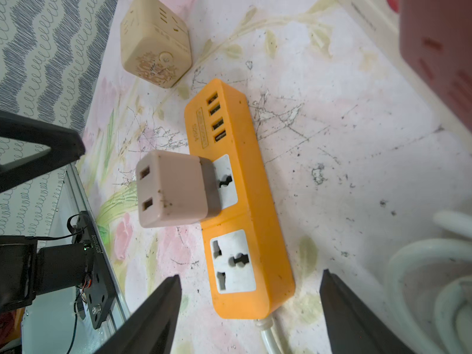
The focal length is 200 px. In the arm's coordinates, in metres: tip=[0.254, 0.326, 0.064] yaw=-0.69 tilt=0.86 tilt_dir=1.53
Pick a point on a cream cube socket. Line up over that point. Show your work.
Cream cube socket: pixel (155, 42)
Where the gripper would land: (280, 270)
Error right in the picture ≈ -0.112 m
Error up in the picture ≈ 0.186 m
Picture right, in the arm's axes = (cos(yaw), sin(yaw)) = (cos(-0.69), sin(-0.69)) = (0.771, -0.637)
Picture up, in the arm's axes = (-sin(yaw), cos(yaw)) = (0.637, 0.771)
Move = error right × picture right + error up × picture up = -0.112 × (0.771, -0.637) + 0.186 × (0.637, 0.771) = (0.032, 0.215) m
Goal = tip + move = (0.254, 0.326) + (0.032, 0.215) = (0.286, 0.541) m
Length of the move = √(0.032² + 0.215²) = 0.217 m
Lined up before the move (within 0.02 m)? 0.217 ≥ 0.02, so no
